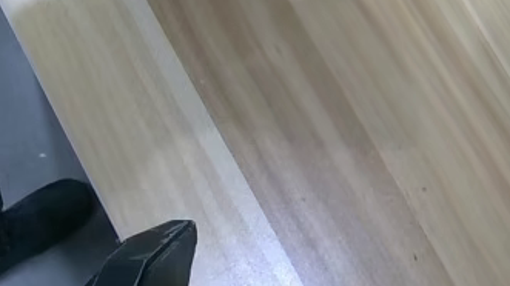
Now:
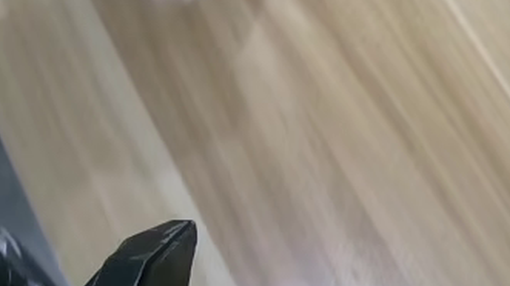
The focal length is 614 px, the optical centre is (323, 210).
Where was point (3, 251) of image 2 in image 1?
out of view
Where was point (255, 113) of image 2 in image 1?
out of view
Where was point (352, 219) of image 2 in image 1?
[283, 7]
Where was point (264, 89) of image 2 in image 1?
out of view
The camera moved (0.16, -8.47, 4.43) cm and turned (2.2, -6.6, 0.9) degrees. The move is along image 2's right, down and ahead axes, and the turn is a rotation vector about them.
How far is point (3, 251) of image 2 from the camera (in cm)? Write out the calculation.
Match in image 1: out of view, so can't triangulate
Depth by eye ~ 43.5 cm
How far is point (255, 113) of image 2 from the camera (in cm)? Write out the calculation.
Match in image 1: out of view, so can't triangulate
Depth by eye ~ 24.5 cm
